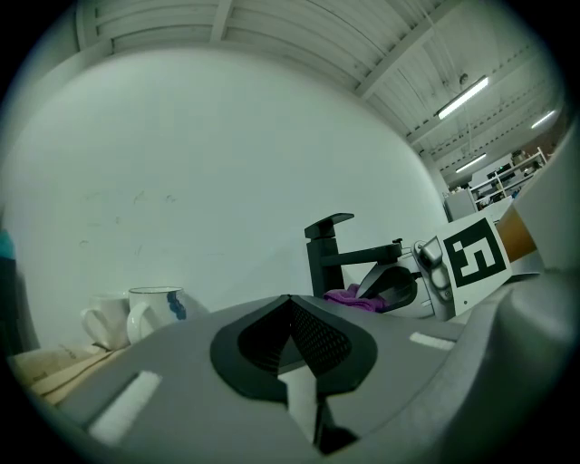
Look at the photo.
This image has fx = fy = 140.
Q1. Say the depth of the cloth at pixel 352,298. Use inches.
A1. Maybe 6.4 in.

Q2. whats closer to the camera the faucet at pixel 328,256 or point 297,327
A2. Point 297,327.

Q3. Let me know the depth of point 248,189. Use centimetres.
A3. I'd estimate 27.4 cm.

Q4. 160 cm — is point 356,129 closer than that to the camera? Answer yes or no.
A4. yes

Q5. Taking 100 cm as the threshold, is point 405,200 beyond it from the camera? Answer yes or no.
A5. no

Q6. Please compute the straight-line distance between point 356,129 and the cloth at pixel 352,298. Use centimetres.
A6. Estimated: 88.4 cm.

